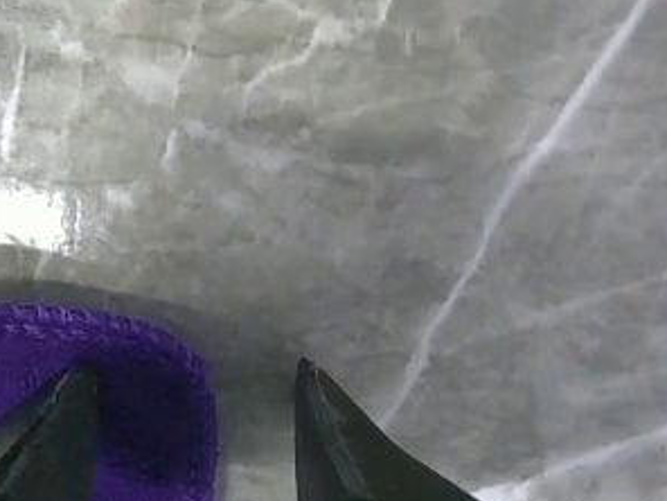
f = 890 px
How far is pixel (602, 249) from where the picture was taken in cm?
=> 14.4 cm
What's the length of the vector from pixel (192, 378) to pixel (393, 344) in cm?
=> 3.4 cm
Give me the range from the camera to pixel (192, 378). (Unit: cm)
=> 14.7 cm
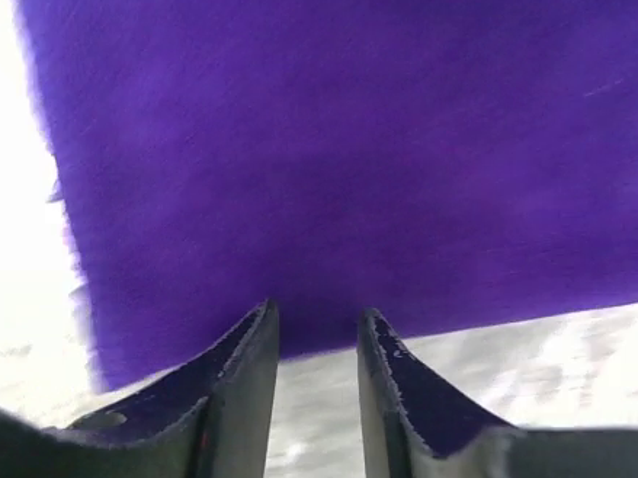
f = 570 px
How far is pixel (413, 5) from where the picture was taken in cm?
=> 13.3 cm
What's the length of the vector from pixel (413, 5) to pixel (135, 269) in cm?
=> 9.5 cm
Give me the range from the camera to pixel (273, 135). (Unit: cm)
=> 14.0 cm
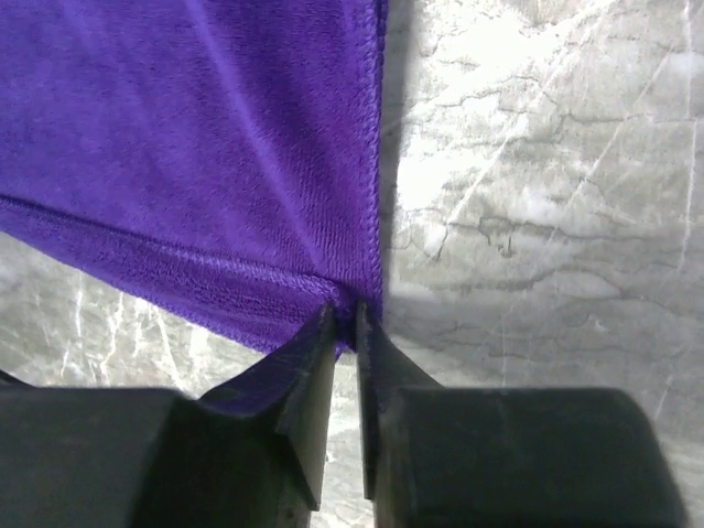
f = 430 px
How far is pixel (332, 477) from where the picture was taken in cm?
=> 20.6 cm
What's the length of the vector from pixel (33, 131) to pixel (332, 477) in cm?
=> 21.1 cm
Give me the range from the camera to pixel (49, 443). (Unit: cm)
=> 3.2 cm
